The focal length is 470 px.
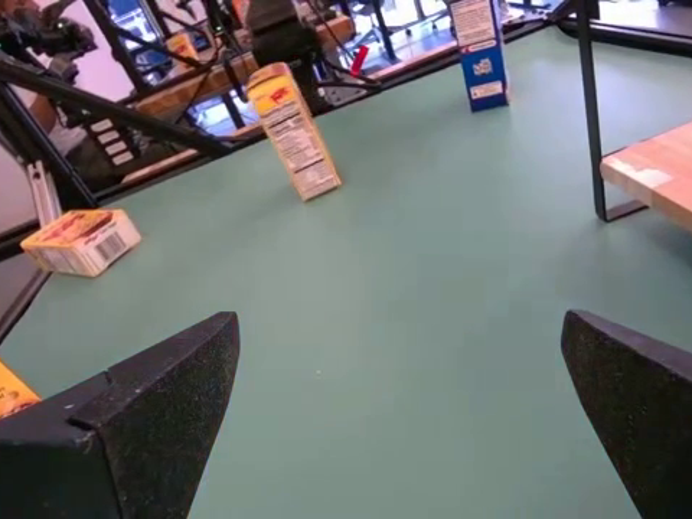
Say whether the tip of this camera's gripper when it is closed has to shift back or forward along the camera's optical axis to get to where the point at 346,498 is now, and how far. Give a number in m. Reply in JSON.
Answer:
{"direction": "forward", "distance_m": 0.108}

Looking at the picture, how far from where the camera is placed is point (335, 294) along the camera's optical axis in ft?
1.130

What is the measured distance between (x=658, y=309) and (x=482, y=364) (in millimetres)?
95

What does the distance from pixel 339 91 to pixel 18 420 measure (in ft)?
2.250

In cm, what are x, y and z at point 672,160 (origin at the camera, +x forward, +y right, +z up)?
(25.0, 18.2, 5.5)

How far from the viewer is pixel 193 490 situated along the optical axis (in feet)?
0.286

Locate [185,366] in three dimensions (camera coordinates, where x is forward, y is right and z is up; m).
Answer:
(0.082, -0.028, -0.019)

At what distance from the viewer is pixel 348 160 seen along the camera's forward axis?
0.539 m

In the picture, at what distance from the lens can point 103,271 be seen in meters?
0.538

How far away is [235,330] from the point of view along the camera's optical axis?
0.350ft

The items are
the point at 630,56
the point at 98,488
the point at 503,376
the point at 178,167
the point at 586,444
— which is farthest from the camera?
the point at 178,167

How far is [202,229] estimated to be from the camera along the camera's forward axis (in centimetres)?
52.9

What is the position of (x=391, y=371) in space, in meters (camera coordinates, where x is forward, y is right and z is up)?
(0.268, 0.026, -0.064)

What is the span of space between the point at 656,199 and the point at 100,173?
74.6 centimetres

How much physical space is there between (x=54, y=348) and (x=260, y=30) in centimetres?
42.8

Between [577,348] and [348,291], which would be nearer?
[577,348]

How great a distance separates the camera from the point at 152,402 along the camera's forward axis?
7.2 cm

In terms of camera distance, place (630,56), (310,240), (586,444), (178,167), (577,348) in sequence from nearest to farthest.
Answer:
1. (577,348)
2. (586,444)
3. (310,240)
4. (630,56)
5. (178,167)

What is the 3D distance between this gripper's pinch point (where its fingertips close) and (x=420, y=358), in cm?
16.5

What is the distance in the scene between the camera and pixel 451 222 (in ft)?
1.198

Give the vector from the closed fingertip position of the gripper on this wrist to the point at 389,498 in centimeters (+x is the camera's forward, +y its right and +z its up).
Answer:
(10.1, 0.4, -8.9)

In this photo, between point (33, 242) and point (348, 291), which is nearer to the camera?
point (348, 291)

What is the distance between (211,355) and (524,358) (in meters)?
0.194

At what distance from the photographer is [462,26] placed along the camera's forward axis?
0.472 m

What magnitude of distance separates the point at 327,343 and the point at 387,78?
53.0 cm

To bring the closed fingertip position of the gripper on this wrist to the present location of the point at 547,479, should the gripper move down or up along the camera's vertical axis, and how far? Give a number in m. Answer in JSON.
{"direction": "down", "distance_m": 0.073}

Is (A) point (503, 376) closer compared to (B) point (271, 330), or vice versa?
(A) point (503, 376)
